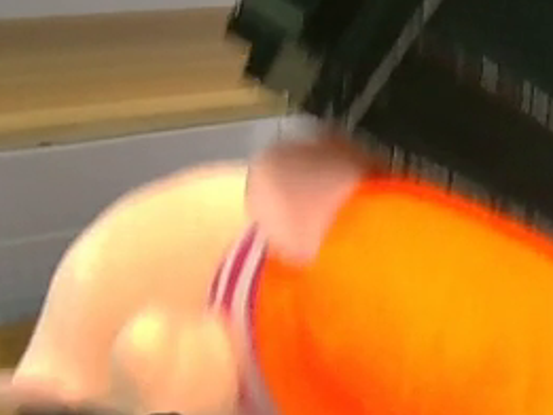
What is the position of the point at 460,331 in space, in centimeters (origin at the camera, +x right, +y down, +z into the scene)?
(3.4, 2.3, 15.1)

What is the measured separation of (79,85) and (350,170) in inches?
13.86

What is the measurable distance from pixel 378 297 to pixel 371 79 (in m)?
0.038

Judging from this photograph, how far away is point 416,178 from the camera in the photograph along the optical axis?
0.516 ft

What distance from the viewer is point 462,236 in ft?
0.514

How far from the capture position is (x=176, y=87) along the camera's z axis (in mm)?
481

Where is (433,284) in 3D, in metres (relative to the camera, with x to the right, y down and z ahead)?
(0.029, 0.014, 0.153)

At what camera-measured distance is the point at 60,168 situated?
26.83 inches

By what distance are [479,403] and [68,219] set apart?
22.96 inches

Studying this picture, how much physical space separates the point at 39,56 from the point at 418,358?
425 mm

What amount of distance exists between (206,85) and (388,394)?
13.94 inches

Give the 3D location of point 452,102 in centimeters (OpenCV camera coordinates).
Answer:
(3.3, -1.9, 15.6)

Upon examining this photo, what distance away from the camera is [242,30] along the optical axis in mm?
136

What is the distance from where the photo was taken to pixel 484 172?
162 mm

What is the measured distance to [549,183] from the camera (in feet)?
0.540

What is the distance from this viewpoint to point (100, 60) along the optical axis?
523 millimetres

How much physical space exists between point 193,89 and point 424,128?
13.19 inches

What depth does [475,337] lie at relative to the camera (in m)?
0.152
